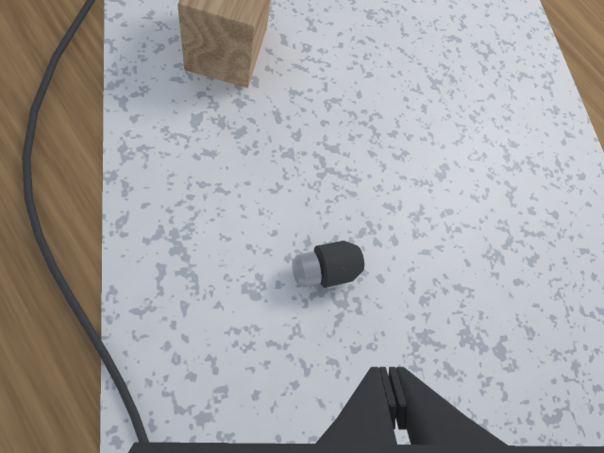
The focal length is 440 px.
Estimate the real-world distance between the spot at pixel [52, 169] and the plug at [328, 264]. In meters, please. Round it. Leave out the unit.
0.16
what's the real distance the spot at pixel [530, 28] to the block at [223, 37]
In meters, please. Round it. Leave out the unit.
0.26
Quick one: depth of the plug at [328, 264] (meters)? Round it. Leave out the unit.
0.22
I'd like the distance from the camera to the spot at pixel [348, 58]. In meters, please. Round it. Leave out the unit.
0.31
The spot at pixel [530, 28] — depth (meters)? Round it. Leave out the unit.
0.35
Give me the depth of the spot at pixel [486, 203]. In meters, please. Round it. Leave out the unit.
0.28
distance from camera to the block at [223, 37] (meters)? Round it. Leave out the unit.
0.25
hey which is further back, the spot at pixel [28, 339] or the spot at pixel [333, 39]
spot at pixel [333, 39]
